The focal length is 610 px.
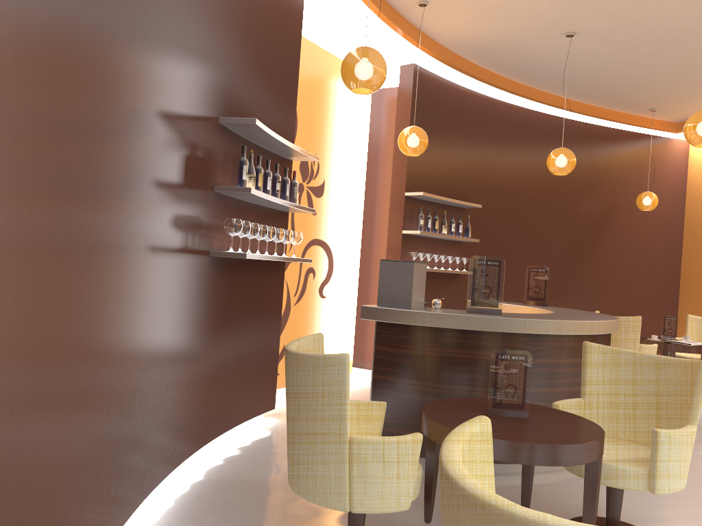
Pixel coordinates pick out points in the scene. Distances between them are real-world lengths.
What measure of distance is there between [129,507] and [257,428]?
2088mm

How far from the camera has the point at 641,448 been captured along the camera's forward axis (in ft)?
11.3

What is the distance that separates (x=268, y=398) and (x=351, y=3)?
12.3ft

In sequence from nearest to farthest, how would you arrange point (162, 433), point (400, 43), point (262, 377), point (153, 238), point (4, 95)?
point (4, 95)
point (153, 238)
point (162, 433)
point (262, 377)
point (400, 43)

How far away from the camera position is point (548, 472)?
14.2 feet

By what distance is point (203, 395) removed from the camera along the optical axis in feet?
13.1

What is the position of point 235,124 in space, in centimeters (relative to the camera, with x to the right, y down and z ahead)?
(-76, -90, 397)

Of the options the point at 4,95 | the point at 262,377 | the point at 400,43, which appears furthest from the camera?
the point at 400,43

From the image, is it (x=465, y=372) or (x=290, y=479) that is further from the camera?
(x=465, y=372)

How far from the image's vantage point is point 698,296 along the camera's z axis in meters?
9.56

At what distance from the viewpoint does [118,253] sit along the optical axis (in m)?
2.46

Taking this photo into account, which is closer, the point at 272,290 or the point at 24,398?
the point at 24,398

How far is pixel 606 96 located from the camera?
8.55m

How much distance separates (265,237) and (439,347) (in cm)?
148

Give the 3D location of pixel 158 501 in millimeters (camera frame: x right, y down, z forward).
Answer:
(-1066, 1320, 3358)

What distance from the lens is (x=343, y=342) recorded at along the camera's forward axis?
24.9 ft

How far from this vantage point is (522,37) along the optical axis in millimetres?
6640

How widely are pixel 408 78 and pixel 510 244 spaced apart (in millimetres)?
2864

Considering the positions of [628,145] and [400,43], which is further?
[628,145]

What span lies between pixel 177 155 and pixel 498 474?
299cm

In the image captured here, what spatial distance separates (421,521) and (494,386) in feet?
3.04

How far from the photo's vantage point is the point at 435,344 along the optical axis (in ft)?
13.7

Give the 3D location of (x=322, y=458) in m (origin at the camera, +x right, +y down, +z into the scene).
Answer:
(-0.12, 0.82, 2.55)
